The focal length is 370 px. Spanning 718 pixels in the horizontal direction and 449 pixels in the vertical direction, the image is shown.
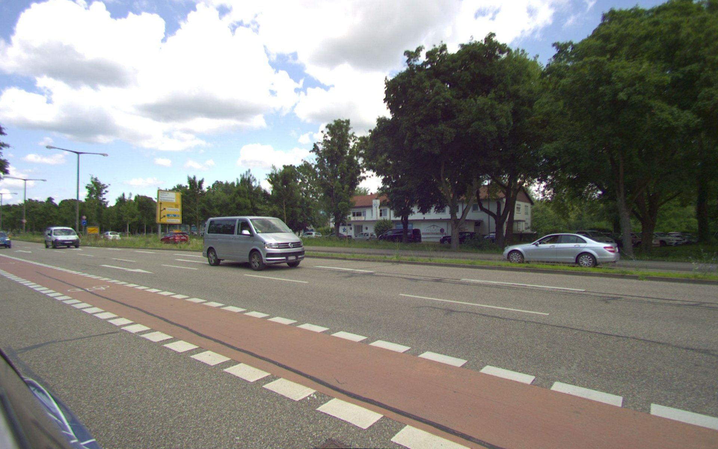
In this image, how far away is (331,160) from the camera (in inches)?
1781

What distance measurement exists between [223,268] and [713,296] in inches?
558

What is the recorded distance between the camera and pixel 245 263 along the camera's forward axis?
45.3ft

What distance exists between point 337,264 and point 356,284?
5925mm

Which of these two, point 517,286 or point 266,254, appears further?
point 266,254

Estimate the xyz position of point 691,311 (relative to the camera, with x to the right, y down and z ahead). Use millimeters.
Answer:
(5832, 1480, 6433)

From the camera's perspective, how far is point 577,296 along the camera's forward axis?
8.00m

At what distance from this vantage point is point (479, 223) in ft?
183

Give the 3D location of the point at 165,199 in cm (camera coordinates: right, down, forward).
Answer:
(-2485, -297, 4946)

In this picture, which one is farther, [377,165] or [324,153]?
[324,153]

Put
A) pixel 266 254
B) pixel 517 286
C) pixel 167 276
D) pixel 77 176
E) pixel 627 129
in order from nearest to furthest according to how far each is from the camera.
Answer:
1. pixel 517 286
2. pixel 167 276
3. pixel 266 254
4. pixel 627 129
5. pixel 77 176

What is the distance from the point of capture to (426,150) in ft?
71.6

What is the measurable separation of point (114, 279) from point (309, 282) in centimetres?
632

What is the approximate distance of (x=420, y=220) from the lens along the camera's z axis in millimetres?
52247

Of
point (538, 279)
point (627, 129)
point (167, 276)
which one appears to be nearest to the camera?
point (538, 279)

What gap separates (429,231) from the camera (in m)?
51.6

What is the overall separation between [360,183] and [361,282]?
115ft

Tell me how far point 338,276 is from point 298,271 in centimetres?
212

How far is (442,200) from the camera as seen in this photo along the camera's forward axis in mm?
27253

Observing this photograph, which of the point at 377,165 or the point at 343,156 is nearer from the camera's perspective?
the point at 377,165

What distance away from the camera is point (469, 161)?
79.0 ft

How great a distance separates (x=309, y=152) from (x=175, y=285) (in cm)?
3848

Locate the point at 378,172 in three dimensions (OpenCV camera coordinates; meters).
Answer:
(2.32, -4.59, 34.83)
